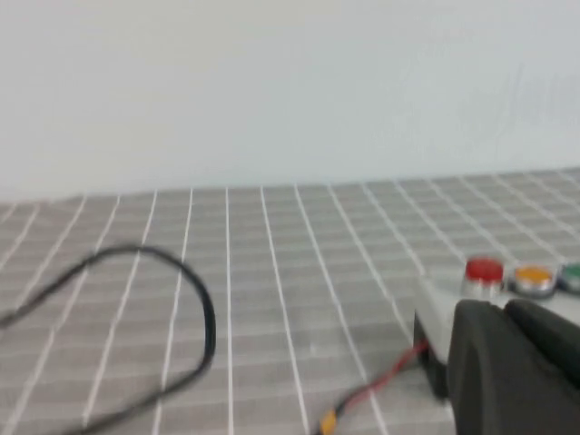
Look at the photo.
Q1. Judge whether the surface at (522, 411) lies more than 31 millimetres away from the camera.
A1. yes

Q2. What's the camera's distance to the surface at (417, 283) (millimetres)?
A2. 410

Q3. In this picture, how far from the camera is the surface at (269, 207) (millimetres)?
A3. 736

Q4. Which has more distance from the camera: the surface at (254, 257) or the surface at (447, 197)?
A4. surface at (447, 197)

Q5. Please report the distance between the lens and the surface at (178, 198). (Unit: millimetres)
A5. 778

